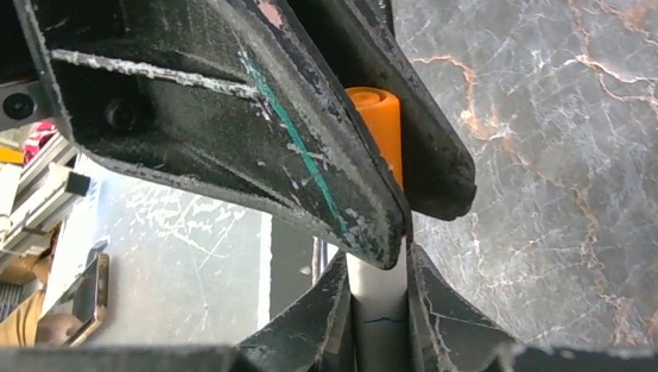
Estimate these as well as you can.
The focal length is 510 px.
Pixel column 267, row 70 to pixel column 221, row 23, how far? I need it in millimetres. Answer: approx 13 millimetres
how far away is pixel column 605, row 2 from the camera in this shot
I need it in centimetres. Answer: 23.0 centimetres.
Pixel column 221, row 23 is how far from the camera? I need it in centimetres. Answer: It's 9.0 centimetres away.
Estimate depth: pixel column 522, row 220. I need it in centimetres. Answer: 22.9 centimetres from the camera.
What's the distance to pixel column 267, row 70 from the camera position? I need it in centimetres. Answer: 8.4 centimetres, roughly.
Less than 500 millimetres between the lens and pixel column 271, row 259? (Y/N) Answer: Y.
